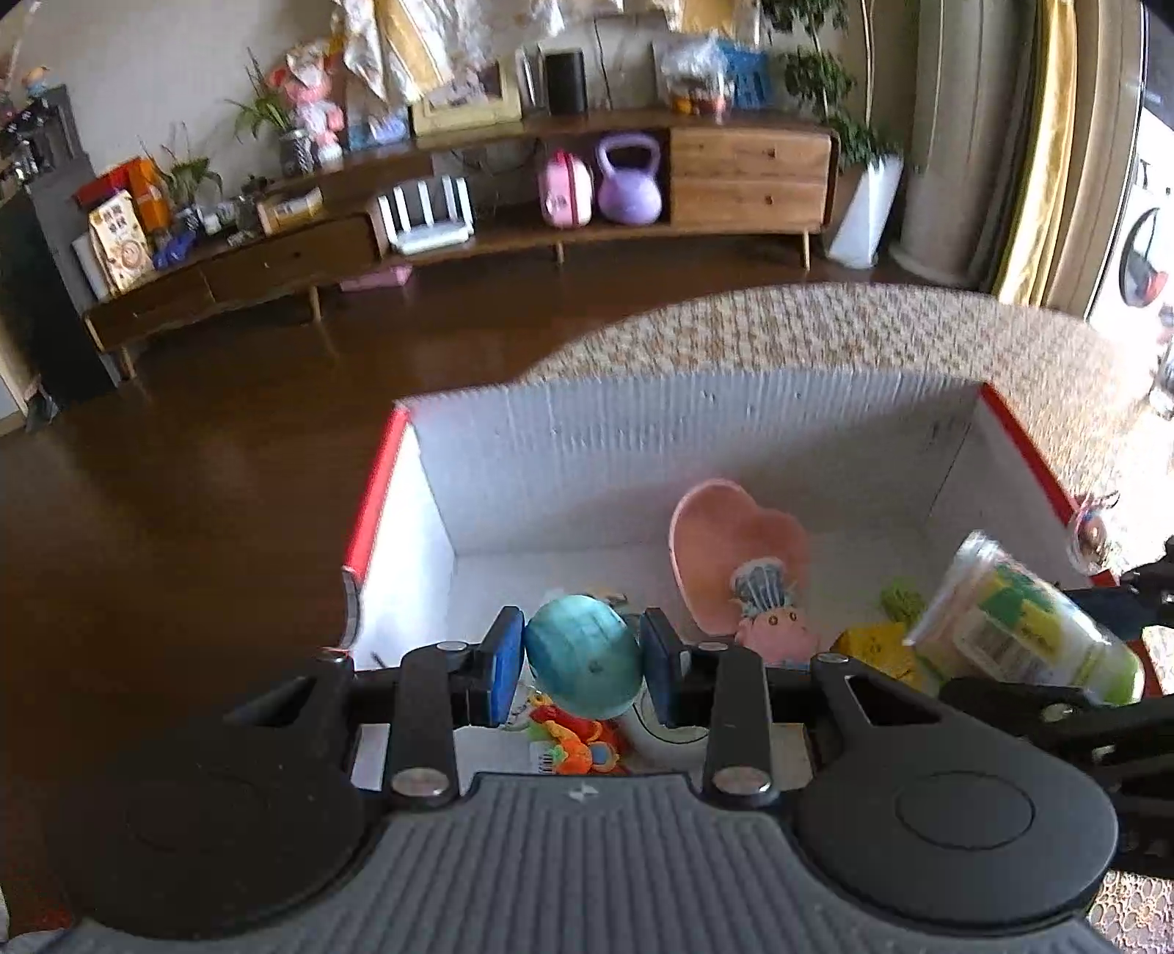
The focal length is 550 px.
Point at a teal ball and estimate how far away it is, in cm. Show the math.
Position in the image: (584, 657)
Edges: (531, 671), (638, 643)
Apparent size = √((638 - 531)² + (671 - 643)²) = 111 px
Physical size ≈ 2.9 cm
Depth = focal length · physical size / apparent size = 550 · 2.9 / 111 = 14.4 cm
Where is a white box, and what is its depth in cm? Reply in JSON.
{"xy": [661, 441], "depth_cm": 24.0}
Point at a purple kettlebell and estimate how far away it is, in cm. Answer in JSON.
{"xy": [629, 180], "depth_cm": 133.5}
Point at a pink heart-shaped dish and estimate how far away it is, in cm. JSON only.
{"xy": [734, 551], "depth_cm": 24.9}
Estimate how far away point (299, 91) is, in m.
1.15
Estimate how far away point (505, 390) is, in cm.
22.0
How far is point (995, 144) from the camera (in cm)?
106.4
